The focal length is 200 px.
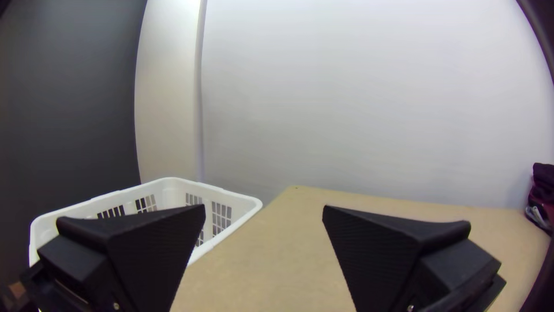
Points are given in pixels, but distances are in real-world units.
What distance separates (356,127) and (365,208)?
243 mm

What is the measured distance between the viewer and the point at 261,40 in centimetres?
60.2

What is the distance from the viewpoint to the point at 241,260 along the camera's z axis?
0.275m

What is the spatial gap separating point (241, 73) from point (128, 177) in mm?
910

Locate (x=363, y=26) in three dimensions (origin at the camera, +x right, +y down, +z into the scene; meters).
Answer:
(0.306, -0.404, 0.448)

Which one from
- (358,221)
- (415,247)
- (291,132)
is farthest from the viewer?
(291,132)

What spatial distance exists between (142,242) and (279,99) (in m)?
0.620

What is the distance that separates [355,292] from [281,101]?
0.608 metres

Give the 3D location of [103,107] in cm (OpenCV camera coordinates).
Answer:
(-85.3, -27.7, 78.0)

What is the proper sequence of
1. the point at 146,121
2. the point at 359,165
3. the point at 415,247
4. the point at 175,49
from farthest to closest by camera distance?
1. the point at 146,121
2. the point at 175,49
3. the point at 359,165
4. the point at 415,247

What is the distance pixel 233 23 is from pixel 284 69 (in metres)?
0.296

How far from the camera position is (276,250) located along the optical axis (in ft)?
0.984

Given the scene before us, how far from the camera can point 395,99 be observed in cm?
46.6

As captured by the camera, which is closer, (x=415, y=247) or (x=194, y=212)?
(x=415, y=247)

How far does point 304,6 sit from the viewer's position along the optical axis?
0.506m

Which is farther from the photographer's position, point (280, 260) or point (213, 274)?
point (280, 260)

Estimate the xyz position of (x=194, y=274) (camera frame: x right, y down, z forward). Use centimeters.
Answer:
(-9.7, 16.2, 23.7)

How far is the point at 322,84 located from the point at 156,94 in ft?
2.585

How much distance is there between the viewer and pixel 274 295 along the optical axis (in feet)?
0.676

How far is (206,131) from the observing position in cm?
78.5

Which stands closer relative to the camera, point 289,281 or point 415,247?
point 415,247

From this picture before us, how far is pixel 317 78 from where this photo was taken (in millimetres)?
556

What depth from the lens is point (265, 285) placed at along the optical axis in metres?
0.224
